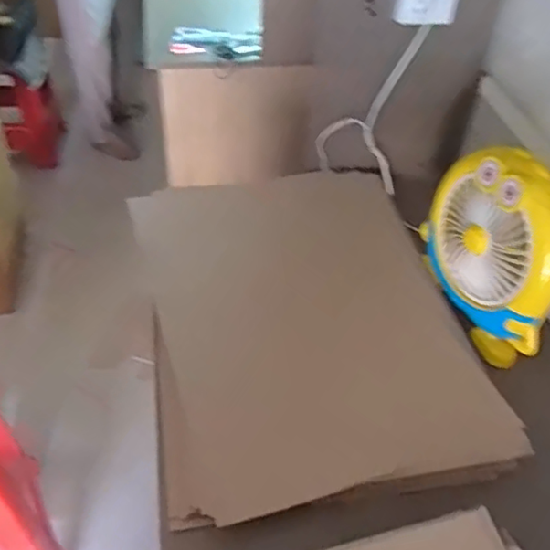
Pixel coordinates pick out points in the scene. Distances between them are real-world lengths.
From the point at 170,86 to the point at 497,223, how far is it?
1071mm

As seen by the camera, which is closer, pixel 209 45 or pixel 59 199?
pixel 209 45

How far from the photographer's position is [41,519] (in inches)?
51.99

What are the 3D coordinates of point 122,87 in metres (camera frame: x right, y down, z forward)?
(-0.675, -0.833, 2.598)

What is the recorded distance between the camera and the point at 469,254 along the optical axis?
83.3 cm

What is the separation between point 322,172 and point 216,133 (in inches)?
24.70

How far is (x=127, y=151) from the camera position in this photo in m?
2.403

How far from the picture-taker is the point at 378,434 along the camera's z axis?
671 millimetres

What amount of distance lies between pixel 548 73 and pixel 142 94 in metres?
2.083

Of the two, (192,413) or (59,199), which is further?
(59,199)

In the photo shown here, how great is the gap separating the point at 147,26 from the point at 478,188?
1.182 metres

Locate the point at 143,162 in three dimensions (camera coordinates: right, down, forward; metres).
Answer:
(-0.535, -0.461, 2.399)

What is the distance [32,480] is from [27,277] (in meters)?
0.718

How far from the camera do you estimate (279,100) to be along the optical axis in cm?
155.9

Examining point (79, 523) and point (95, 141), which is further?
point (95, 141)

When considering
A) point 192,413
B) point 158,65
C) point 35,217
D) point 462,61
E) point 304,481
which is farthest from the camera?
point 35,217

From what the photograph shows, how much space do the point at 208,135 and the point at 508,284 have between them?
3.487 ft

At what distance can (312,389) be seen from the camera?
2.295ft

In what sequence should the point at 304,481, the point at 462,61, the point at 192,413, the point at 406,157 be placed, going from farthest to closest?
the point at 406,157, the point at 462,61, the point at 192,413, the point at 304,481

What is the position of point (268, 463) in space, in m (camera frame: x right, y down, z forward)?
(-0.008, 0.211, 0.664)

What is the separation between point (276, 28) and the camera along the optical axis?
141.1 cm

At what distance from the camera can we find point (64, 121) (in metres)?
2.321

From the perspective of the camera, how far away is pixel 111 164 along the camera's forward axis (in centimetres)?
241.8
